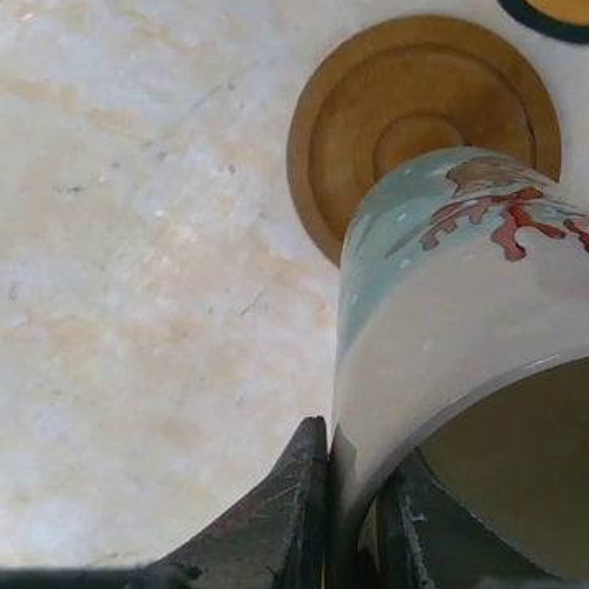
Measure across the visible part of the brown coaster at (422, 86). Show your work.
True span ≈ 10.5 cm
Edge pixels: (288, 171), (536, 74)
Span in pixels = √((536 − 288)² + (171 − 74)²) = 266 px
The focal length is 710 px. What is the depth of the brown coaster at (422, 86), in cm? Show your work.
Distance = focal length × true span / span in pixels = 710 × 10.5 / 266 = 28.0 cm
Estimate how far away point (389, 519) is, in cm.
9.4
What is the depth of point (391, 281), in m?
0.14
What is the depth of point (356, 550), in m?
0.11
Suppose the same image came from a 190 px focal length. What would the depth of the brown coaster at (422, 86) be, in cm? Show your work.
Distance = focal length × true span / span in pixels = 190 × 10.5 / 266 = 7.5 cm
